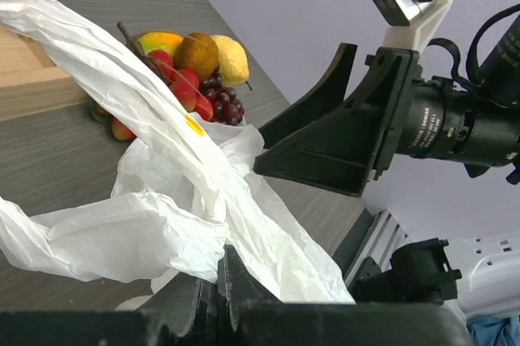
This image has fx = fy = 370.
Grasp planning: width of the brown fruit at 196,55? 5.4 centimetres.
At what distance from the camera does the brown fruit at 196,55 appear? 47.0 centimetres.
